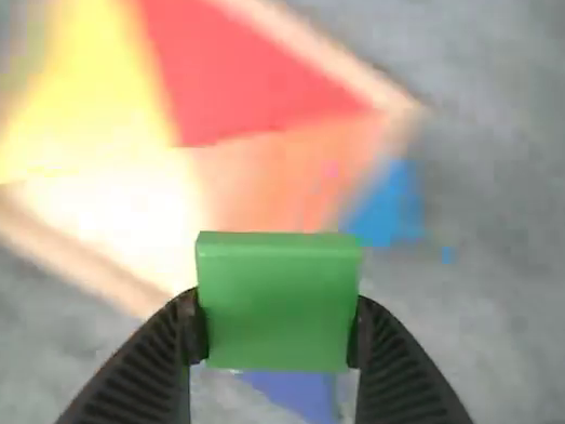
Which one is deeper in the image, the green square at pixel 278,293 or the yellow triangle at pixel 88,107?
The yellow triangle
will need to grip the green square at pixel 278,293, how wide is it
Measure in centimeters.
4 centimeters
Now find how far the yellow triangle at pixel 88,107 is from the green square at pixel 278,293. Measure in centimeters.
10 centimeters
